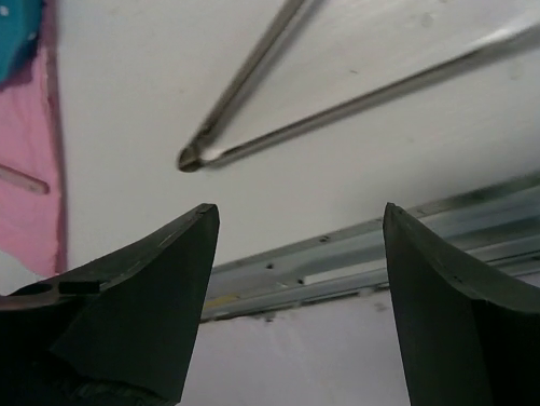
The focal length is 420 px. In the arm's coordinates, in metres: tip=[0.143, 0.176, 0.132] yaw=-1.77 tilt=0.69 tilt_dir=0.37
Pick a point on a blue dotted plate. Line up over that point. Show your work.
Blue dotted plate: at (5, 27)
Where the gripper would land: (390, 138)
Offset right in the picture ≈ -0.318 m
Offset up in the picture ≈ 0.062 m
Picture right, in the arm's axes = (cos(yaw), sin(yaw)) = (cos(-1.77), sin(-1.77)) = (-0.198, -0.980)
Picture up, in the arm's axes = (-sin(yaw), cos(yaw)) = (0.980, -0.198)
Move = offset right · picture right + offset up · picture up = -0.318 · (-0.198, -0.980) + 0.062 · (0.980, -0.198) = (0.124, 0.299) m
Target = tip + move = (0.143, 0.176) + (0.124, 0.299) = (0.267, 0.475) m
Length of the move = √(0.124² + 0.299²) = 0.324 m
Already lined up (within 0.02 m)? 0.324 ≥ 0.02, so no
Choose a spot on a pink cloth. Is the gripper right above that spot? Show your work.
Pink cloth: at (14, 114)
Where the gripper would land: (390, 138)
Offset right in the picture ≈ -0.340 m
Offset up in the picture ≈ -0.012 m (as if seen from straight overhead; perspective puts the point's pixel above the landing spot)
Picture right, in the arm's axes = (cos(yaw), sin(yaw)) = (cos(-1.77), sin(-1.77)) = (-0.198, -0.980)
Picture up, in the arm's axes = (-sin(yaw), cos(yaw)) = (0.980, -0.198)
Move = offset right · picture right + offset up · picture up = -0.340 · (-0.198, -0.980) + (-0.012) · (0.980, -0.198) = (0.056, 0.336) m
Target = tip + move = (0.143, 0.176) + (0.056, 0.336) = (0.199, 0.512) m
Length of the move = √(0.056² + 0.336²) = 0.341 m
Lined up (within 0.02 m)? 0.341 ≥ 0.02, so no
